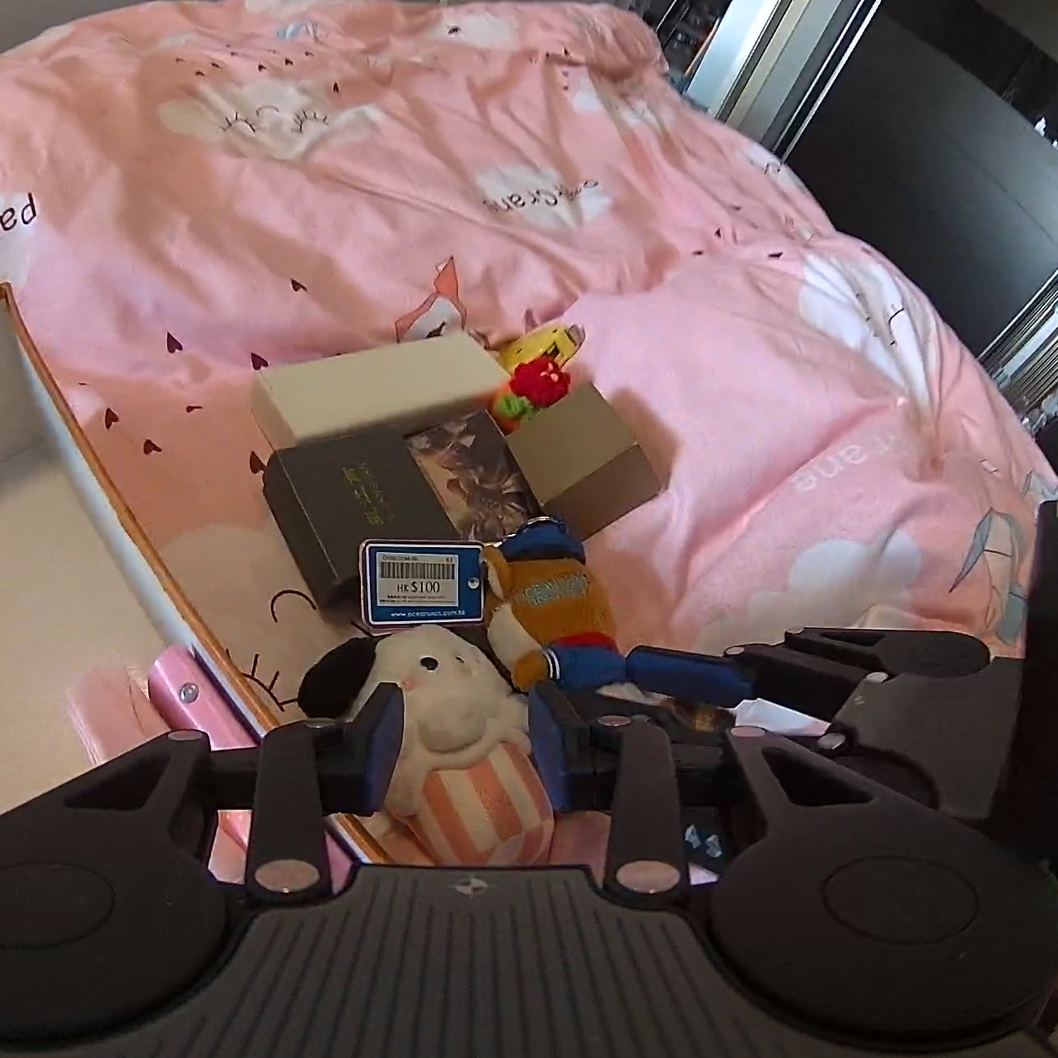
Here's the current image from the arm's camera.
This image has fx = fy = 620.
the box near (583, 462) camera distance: 300 mm
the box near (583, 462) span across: 58 mm
